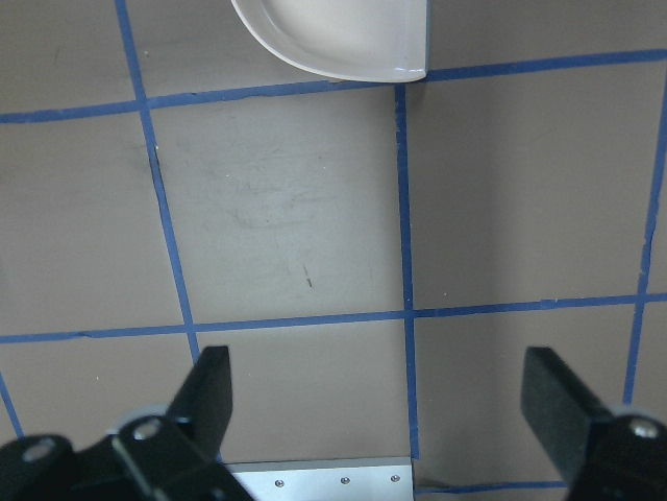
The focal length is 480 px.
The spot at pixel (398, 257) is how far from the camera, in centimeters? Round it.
48 cm
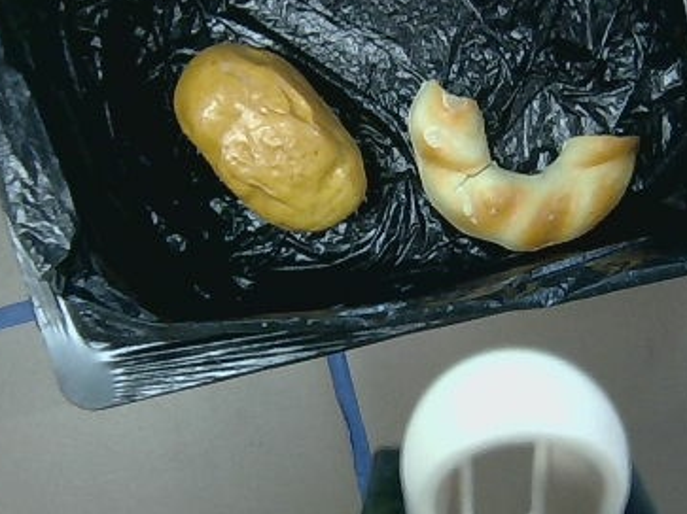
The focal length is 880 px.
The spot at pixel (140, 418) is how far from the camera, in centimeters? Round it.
46 cm
